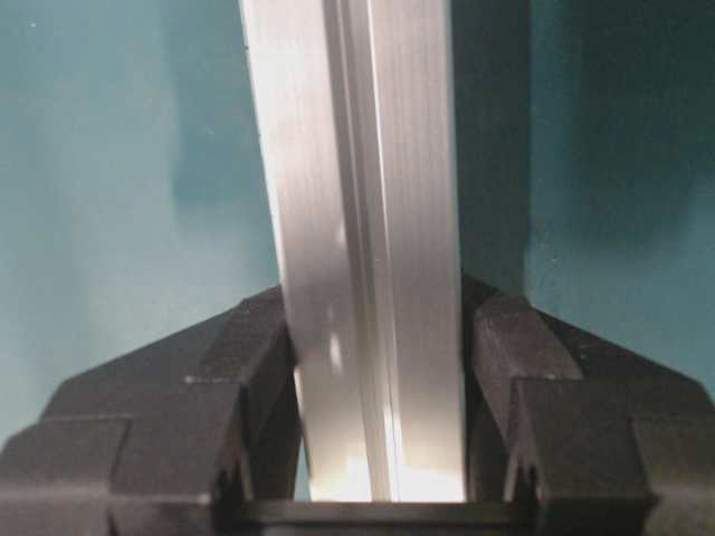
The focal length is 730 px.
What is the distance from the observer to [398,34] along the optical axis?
103 millimetres

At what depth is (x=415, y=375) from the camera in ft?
0.393

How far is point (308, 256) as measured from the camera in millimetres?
114

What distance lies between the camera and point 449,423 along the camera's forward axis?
0.122 m

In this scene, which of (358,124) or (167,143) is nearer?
(358,124)

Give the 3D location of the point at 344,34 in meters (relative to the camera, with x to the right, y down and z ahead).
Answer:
(-0.001, -0.036, 0.105)

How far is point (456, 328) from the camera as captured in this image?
11.7 cm

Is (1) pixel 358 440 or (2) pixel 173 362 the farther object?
(1) pixel 358 440

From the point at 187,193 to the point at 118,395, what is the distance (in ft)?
0.282

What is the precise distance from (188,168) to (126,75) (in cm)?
2.3

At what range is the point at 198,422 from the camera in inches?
3.22

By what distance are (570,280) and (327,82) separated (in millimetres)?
92

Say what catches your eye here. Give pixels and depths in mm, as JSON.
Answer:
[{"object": "rail", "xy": [358, 168], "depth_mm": 112}]

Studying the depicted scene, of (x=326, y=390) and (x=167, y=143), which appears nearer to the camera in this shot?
(x=326, y=390)

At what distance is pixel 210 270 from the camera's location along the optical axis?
173mm

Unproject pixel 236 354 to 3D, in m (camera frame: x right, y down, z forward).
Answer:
(-0.016, 0.011, 0.100)

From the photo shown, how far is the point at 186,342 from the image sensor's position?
4.13 inches
